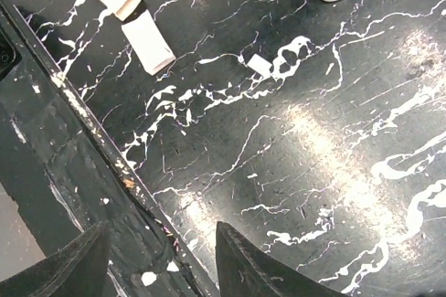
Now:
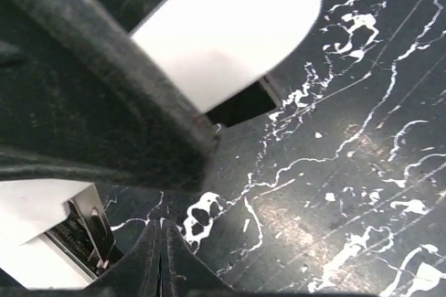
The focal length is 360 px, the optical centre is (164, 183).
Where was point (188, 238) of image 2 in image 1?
[275, 75]
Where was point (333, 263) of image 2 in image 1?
[400, 108]
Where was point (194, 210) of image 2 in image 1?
[284, 51]
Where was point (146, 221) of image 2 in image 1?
[239, 57]
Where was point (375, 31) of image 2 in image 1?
out of view
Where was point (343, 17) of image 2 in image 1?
out of view
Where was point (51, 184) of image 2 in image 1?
out of view
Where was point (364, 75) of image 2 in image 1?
out of view
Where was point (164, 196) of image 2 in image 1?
[259, 36]
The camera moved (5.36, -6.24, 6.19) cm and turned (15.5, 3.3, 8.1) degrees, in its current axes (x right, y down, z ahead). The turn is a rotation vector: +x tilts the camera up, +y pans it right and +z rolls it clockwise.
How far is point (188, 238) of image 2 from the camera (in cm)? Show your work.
Same point in image 1: (275, 75)
Lens distortion: small
Corrected for the turn = (275, 75) rotated by (-15.5, -3.3, -8.1) degrees = (239, 164)
Parallax in y = 164 - 238 = -74 px
Pixels from centre = 164 - 183 = -19 px
Depth = (focal length · move down - pixels from centre · move ahead) / parallax = (360 · (-6.24) - (-19) · 6.19) / (-74) = (-2246.4 - (-117.61)) / (-74) = -2128.79 / (-74) = 28.8 cm
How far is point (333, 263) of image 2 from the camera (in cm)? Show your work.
Same point in image 1: (400, 108)
Lens distortion: small
Corrected for the turn = (400, 108) rotated by (-15.5, -3.3, -8.1) degrees = (360, 178)
Parallax in y = 178 - 263 = -85 px
Pixels from centre = 178 - 183 = -5 px
Depth = (focal length · move down - pixels from centre · move ahead) / parallax = (360 · (-6.24) - (-5) · 6.19) / (-85) = (-2246.4 - (-30.95)) / (-85) = -2215.45 / (-85) = 26.1 cm
